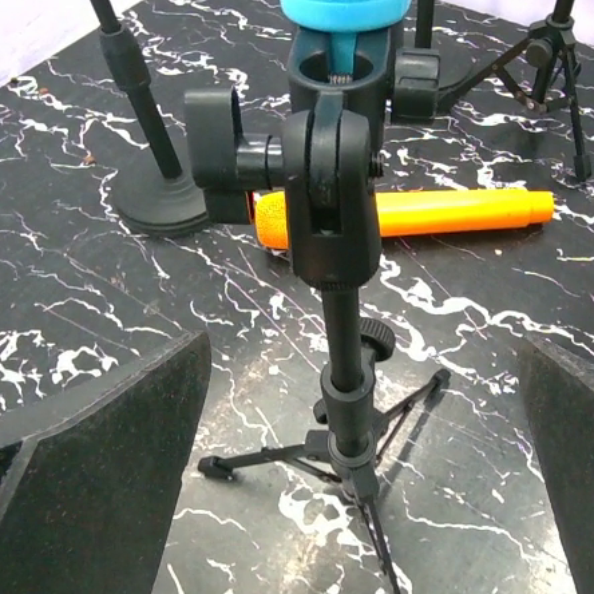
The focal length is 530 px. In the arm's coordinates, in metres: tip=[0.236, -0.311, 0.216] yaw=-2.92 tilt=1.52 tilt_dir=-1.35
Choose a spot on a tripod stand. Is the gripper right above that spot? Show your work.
Tripod stand: pixel (547, 47)
Spot straight below the gripper: (363, 346)
Error right in the image ≈ 0.147 m
Error up in the image ≈ 0.334 m
Image right, in the arm's axes = (cos(yaw), sin(yaw)) = (cos(-2.92), sin(-2.92)) = (-0.976, -0.220)
Image up, in the arm's axes = (-sin(yaw), cos(yaw)) = (0.220, -0.976)
Move = error right × image right + error up × image up = 0.147 × (-0.976, -0.220) + 0.334 × (0.220, -0.976) = (-0.070, -0.358) m
Target = tip + move = (0.236, -0.311) + (-0.070, -0.358) = (0.166, -0.669) m
Distance to move = √((-0.070)² + (-0.358)²) = 0.365 m
Lined up (within 0.02 m)? 0.365 ≥ 0.02, so no
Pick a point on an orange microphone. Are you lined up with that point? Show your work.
Orange microphone: pixel (447, 210)
Spot straight below the gripper: (363, 346)
Error right in the image ≈ 0.062 m
Error up in the image ≈ 0.213 m
Image right, in the arm's axes = (cos(yaw), sin(yaw)) = (cos(-2.92), sin(-2.92)) = (-0.976, -0.220)
Image up, in the arm's axes = (-sin(yaw), cos(yaw)) = (0.220, -0.976)
Move = error right × image right + error up × image up = 0.062 × (-0.976, -0.220) + 0.213 × (0.220, -0.976) = (-0.014, -0.222) m
Target = tip + move = (0.236, -0.311) + (-0.014, -0.222) = (0.222, -0.533) m
Distance to move = √((-0.014)² + (-0.222)²) = 0.222 m
Lined up (within 0.02 m)? 0.222 ≥ 0.02, so no
